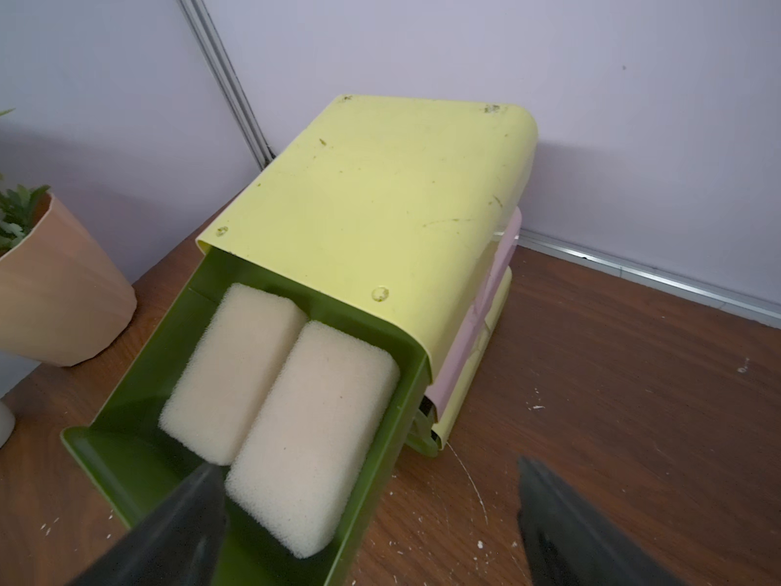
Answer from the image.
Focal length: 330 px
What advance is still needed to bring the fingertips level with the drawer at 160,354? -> 14.1cm
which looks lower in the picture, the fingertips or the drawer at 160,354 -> the fingertips
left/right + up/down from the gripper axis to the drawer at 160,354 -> left 15.4cm; down 6.3cm
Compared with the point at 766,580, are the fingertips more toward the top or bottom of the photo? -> top
